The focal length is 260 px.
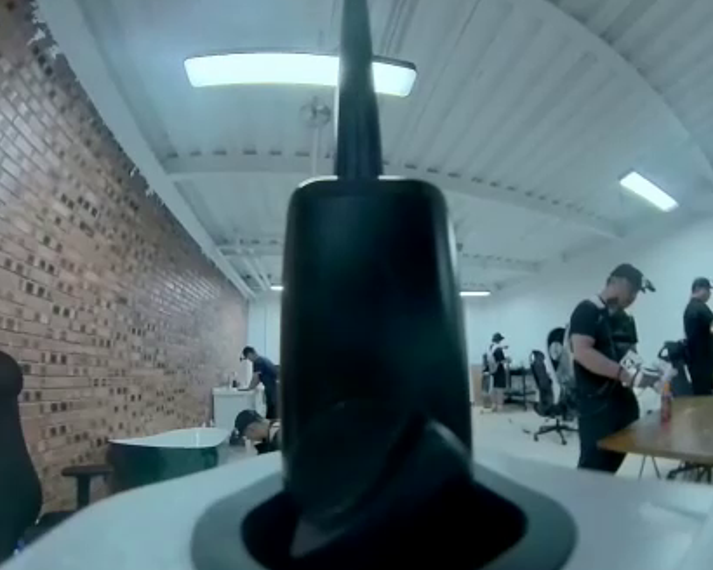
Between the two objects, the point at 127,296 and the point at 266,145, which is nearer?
the point at 127,296

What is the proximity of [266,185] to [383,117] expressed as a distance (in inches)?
48.05

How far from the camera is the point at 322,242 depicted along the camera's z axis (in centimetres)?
8.4

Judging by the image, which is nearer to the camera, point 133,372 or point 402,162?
point 133,372

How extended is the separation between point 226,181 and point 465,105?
205.5cm

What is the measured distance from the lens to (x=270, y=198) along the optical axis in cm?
254.7

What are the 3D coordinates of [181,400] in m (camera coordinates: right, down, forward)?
(-1.610, 1.015, 1.990)

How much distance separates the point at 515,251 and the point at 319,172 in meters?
3.109

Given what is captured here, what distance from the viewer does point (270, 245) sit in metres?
3.358

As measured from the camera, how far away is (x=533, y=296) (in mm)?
3784

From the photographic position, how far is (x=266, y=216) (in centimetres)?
282.5

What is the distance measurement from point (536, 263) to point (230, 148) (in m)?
4.489

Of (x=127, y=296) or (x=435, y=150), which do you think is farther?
(x=435, y=150)

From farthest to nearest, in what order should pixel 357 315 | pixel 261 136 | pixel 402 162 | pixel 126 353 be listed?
pixel 402 162 → pixel 261 136 → pixel 126 353 → pixel 357 315

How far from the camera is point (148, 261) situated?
164.0cm

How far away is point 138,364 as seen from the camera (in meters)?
1.439

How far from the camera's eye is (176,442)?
1.224 meters

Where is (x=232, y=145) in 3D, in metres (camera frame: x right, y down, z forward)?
(-0.973, -1.119, 1.867)

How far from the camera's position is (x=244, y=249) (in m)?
3.206

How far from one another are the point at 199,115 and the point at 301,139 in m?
0.764

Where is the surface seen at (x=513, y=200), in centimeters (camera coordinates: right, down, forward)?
(154.3, -87.0, 232.4)

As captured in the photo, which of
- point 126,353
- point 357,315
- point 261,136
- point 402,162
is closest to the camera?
point 357,315

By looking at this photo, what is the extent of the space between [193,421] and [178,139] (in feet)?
8.322
